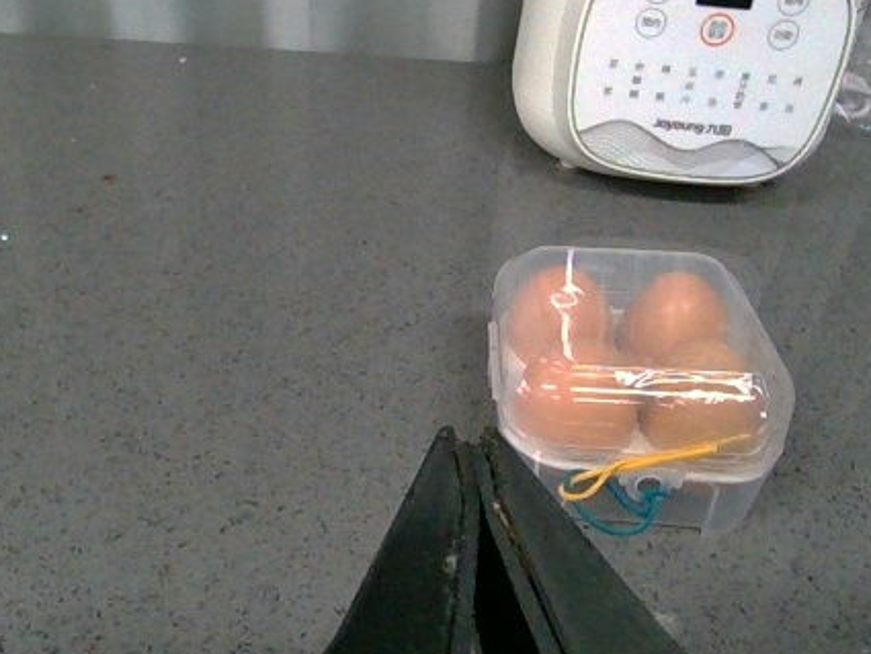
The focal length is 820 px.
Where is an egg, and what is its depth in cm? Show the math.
Location: (677, 312)
Edges: (621, 333), (719, 297)
Size in pixels = √((719 − 621)² + (333 − 297)²) = 104 px
Actual size ≈ 4.1 cm
Depth = focal length × actual size ÷ size in pixels = 820 × 4.1 ÷ 104 = 32.3 cm
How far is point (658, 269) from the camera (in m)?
0.34
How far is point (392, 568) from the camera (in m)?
0.07
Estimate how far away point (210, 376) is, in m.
0.36
